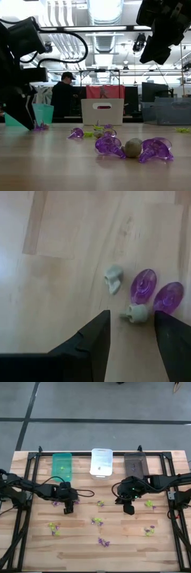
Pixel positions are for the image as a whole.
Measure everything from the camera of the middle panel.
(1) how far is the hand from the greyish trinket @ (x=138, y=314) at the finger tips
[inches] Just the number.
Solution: 0.2
